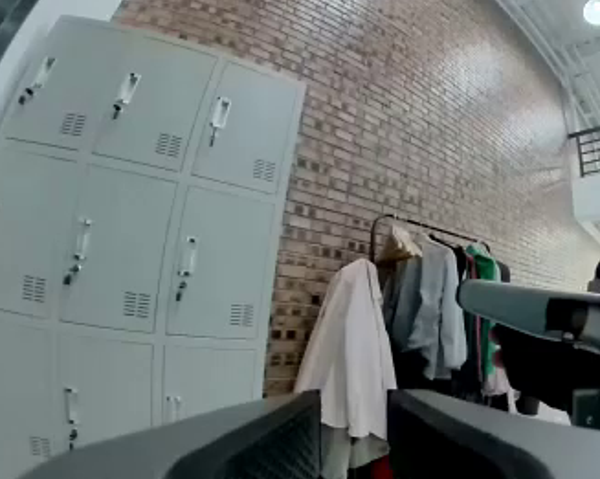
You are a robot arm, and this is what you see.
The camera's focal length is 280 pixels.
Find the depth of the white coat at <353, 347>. 99.9 centimetres
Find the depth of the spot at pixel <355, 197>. 147.7 centimetres
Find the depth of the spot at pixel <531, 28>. 283.9 centimetres
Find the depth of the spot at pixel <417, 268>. 126.8 centimetres
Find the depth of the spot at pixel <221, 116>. 83.9 centimetres
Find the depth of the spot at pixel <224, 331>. 78.5 centimetres
